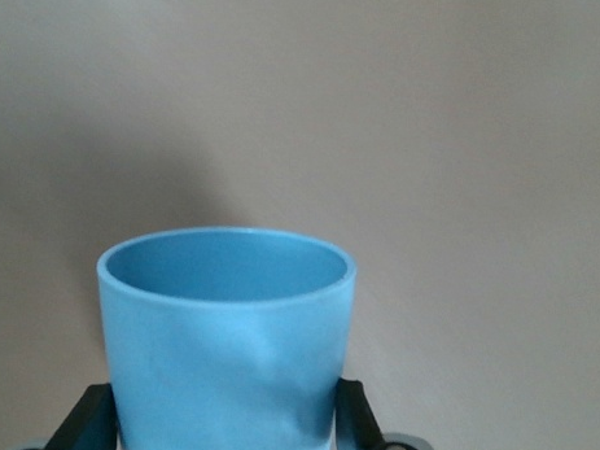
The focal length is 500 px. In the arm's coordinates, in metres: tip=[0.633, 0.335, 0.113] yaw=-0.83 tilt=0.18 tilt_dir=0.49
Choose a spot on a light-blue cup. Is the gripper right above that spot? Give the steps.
Light-blue cup: pixel (227, 318)
Spot straight below the gripper: (225, 405)
Offset right in the picture ≈ 0.001 m
Offset up in the picture ≈ 0.034 m
Picture right, in the arm's axes = (cos(yaw), sin(yaw)) = (cos(-0.83), sin(-0.83)) = (0.675, -0.738)
Picture up, in the arm's axes = (-sin(yaw), cos(yaw)) = (0.738, 0.675)
Move = offset right × picture right + offset up × picture up = 0.001 × (0.675, -0.738) + 0.034 × (0.738, 0.675) = (0.026, 0.022) m
Target = tip + move = (0.633, 0.335) + (0.026, 0.022) = (0.659, 0.357) m
Distance to move = √(0.026² + 0.022²) = 0.034 m
Lined up (within 0.02 m)? 0.034 ≥ 0.02, so no
